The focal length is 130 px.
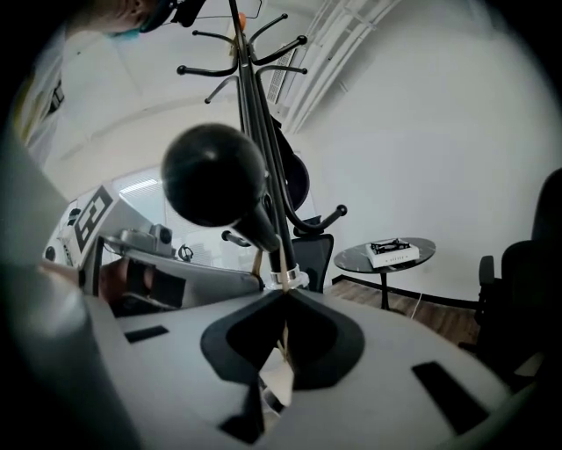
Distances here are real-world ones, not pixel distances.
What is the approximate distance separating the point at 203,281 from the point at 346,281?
243.6 cm

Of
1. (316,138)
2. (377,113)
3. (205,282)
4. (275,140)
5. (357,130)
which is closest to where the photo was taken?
(205,282)

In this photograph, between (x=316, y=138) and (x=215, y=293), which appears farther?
(x=316, y=138)

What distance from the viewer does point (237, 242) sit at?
0.21 meters

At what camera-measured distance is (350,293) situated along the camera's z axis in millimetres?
1620

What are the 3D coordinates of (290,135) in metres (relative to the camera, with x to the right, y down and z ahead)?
(0.098, -1.563, 2.132)

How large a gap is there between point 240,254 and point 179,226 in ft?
2.89

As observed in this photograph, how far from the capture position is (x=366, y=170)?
4.520ft

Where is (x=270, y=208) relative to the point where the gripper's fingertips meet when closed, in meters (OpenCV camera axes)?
(-0.008, -0.068, 0.032)

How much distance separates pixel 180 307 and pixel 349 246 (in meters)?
2.06

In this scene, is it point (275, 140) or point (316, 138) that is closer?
point (275, 140)

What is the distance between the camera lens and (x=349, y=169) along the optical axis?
1.61 m

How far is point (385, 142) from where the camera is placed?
1.07 m

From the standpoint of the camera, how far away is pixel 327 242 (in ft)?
3.17

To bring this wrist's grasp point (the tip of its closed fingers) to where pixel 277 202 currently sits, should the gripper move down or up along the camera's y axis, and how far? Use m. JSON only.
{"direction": "up", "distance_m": 0.075}

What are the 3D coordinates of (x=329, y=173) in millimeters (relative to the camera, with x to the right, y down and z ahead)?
(710, -777, 1965)

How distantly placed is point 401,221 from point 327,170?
4.355 ft

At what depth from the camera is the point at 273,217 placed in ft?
0.46

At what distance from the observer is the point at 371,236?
1.46m

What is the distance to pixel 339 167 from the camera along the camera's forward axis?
1764mm

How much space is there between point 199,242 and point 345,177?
2129 millimetres

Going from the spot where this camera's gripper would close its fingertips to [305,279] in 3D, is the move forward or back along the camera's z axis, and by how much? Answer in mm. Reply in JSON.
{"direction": "forward", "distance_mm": 45}

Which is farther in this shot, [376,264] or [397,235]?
[397,235]

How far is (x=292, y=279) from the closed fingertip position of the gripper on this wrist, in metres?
0.04

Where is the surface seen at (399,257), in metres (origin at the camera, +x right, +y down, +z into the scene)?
(0.602, 0.180, 0.552)

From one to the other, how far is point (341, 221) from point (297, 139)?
163.2 cm

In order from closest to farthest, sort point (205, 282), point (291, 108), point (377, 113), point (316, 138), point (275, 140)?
1. point (205, 282)
2. point (275, 140)
3. point (377, 113)
4. point (291, 108)
5. point (316, 138)
